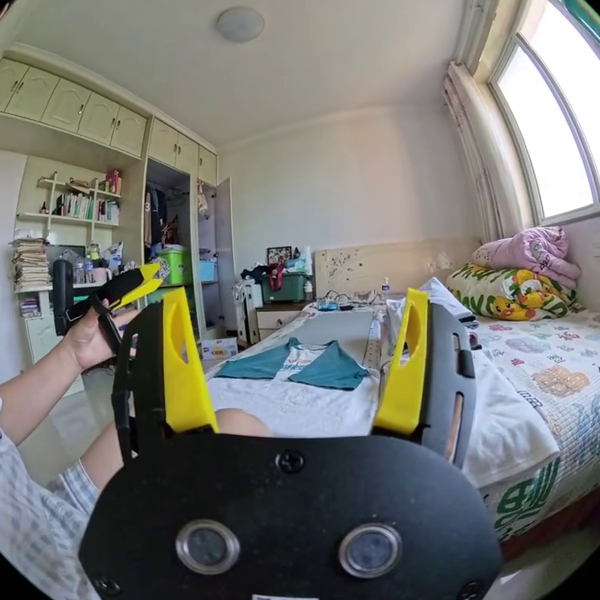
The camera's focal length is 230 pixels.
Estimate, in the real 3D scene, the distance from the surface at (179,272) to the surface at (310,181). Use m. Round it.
~2.4 m
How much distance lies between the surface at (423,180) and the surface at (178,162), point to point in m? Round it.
~3.7 m
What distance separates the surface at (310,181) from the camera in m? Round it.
~3.2 m
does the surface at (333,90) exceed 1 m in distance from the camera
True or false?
true
